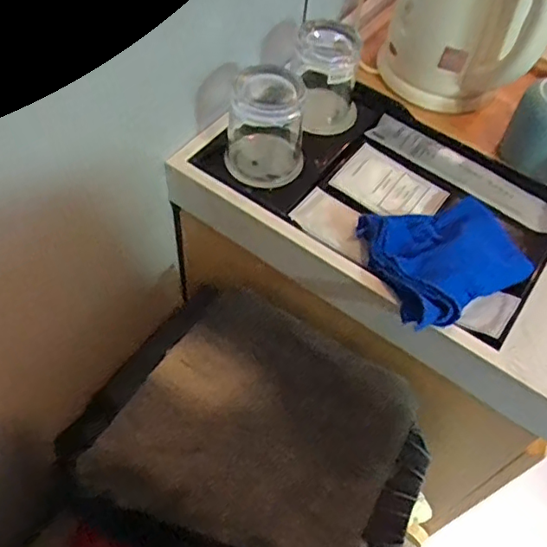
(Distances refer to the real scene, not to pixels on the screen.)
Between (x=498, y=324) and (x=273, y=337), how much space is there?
0.649ft

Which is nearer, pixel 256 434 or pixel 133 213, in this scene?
pixel 256 434

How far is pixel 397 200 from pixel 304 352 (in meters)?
0.167

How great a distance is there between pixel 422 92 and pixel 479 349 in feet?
1.019

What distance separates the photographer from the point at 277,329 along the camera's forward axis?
1.815ft

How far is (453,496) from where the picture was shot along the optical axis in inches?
26.08

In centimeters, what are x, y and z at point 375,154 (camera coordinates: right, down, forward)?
(10.0, -11.7, 57.6)

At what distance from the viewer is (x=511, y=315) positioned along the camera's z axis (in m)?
0.482

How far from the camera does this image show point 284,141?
56.3cm

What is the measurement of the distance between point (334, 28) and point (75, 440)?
500mm

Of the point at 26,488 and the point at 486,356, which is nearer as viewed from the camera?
the point at 486,356

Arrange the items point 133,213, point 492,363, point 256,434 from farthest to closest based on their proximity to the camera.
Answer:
1. point 133,213
2. point 256,434
3. point 492,363

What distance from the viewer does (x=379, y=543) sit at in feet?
1.557

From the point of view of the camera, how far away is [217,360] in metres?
0.542

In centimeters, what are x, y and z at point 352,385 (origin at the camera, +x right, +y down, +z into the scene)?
(7.0, 9.8, 51.3)

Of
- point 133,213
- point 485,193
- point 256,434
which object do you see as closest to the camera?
point 256,434

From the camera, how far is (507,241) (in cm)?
49.9

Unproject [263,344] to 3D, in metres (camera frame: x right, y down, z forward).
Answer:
(-0.009, 0.067, 0.548)

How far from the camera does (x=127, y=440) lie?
1.615ft

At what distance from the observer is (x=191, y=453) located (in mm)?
491

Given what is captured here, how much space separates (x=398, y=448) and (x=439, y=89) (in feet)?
1.222

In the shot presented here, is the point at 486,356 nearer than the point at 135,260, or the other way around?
the point at 486,356

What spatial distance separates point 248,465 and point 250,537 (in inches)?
2.18
